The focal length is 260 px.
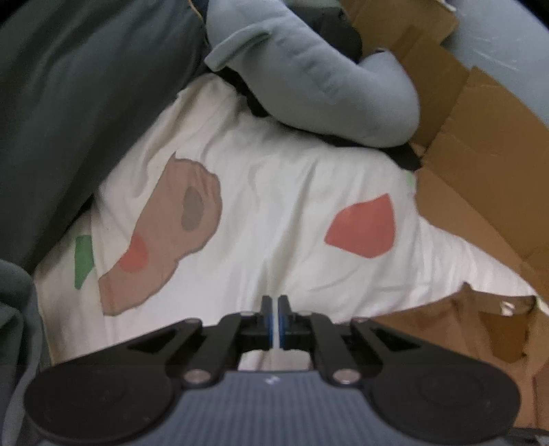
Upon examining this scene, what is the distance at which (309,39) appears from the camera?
154 millimetres

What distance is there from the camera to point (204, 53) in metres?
0.206

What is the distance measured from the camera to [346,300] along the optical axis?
188 millimetres

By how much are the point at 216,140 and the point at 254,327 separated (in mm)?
174

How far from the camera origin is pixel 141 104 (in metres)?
0.179

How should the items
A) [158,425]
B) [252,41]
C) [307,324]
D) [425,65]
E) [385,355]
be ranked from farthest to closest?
1. [425,65]
2. [252,41]
3. [307,324]
4. [385,355]
5. [158,425]

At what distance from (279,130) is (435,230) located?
0.224 m

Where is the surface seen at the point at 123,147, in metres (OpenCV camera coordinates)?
(-0.136, -0.084, 0.191)

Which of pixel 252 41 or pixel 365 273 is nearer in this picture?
pixel 252 41

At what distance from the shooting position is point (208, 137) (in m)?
0.210

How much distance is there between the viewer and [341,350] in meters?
0.071

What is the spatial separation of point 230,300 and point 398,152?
0.265 meters

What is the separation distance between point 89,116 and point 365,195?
24.3 cm

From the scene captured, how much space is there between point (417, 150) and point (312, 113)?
11.91 inches

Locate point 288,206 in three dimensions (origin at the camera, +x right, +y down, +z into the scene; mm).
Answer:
(12, -25, 190)

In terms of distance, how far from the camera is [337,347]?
7.3cm

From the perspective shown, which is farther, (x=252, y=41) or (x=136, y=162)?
(x=136, y=162)

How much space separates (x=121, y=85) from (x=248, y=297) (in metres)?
0.200

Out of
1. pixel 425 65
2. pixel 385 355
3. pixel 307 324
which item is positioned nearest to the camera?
pixel 385 355

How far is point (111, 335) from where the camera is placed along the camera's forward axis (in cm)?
15.9

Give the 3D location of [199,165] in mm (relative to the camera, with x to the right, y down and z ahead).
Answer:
(-61, -62, 202)

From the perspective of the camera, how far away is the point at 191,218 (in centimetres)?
19.6
